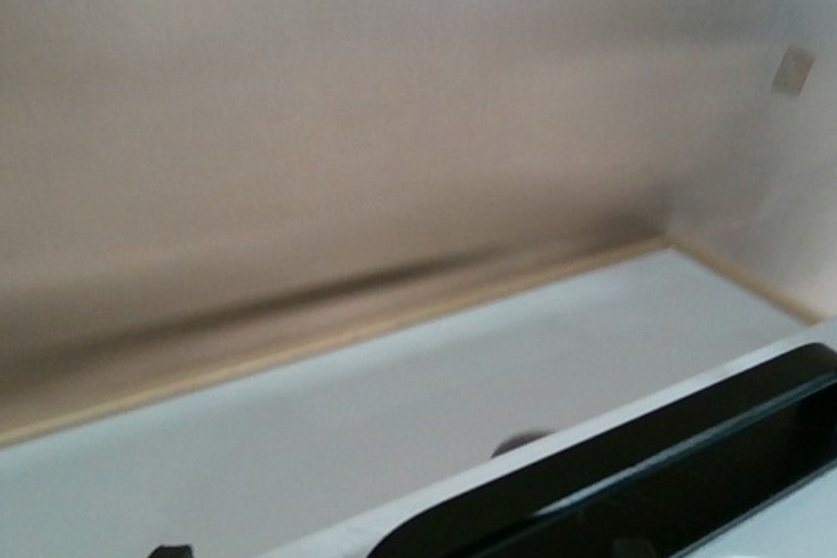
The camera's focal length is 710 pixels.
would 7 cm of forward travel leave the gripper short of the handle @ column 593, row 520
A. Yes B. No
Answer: B
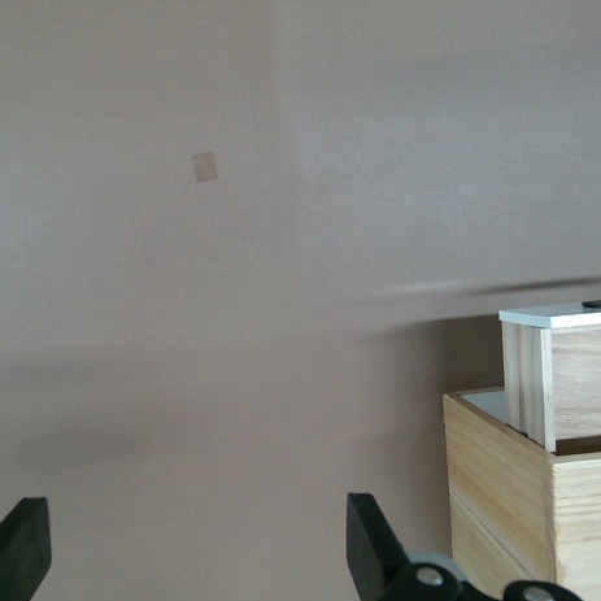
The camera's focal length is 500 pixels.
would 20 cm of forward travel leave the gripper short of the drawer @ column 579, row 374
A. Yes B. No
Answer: A
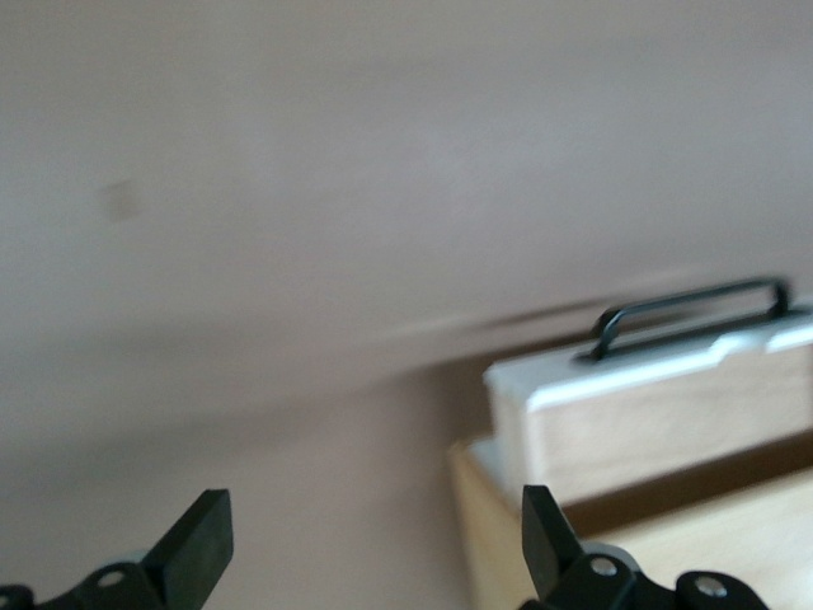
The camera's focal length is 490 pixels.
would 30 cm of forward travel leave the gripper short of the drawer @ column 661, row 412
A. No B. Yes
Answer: A
